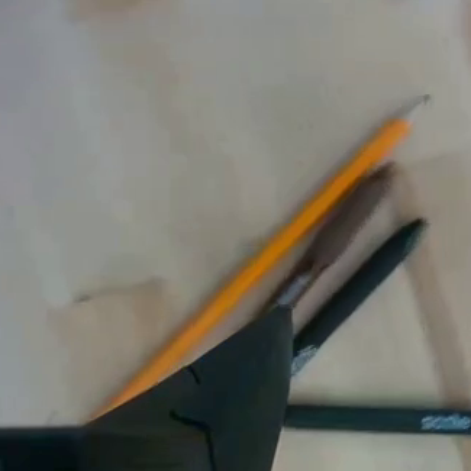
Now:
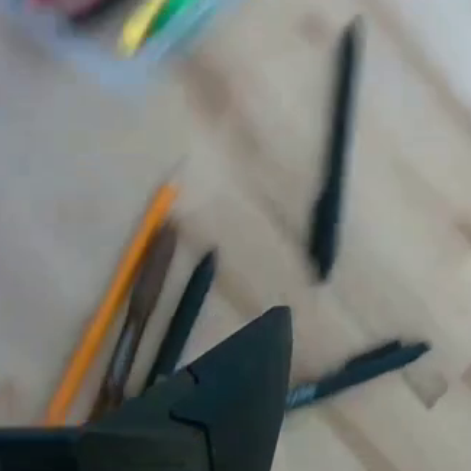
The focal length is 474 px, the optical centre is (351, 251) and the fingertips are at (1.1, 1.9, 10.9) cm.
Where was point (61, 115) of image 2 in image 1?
out of view
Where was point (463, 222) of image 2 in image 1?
out of view
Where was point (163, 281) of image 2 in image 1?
[355, 235]
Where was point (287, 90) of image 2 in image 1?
out of view
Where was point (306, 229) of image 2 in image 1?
out of view
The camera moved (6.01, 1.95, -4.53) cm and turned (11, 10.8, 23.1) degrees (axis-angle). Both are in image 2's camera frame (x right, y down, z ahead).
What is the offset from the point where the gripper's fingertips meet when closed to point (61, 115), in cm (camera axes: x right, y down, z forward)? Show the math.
In image 1: out of view, so can't triangulate
Depth ~ 21.6 cm
Right of the camera ~ -13.4 cm
Down from the camera ~ -6.3 cm
From the fingertips = (right, down, depth) - fingertips = (-13.4, -6.3, 21.6) - (1.1, 1.9, 10.9) = (-14.5, -8.2, 10.7) cm
Between the fingers? no
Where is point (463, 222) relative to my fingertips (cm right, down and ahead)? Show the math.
In image 1: out of view, so can't triangulate
Depth ~ 26.9 cm
Right of the camera = (x - centre x) * depth / focal length = (463 - 351) * 26.9 / 474 = 6.4 cm
Down from the camera = (y - centre y) * depth / focal length = (222 - 251) * 26.9 / 474 = -1.6 cm
From the fingertips = (right, down, depth) - fingertips = (6.4, -1.6, 26.9) - (1.1, 1.9, 10.9) = (5.3, -3.5, 16.0) cm
Between the fingers? no
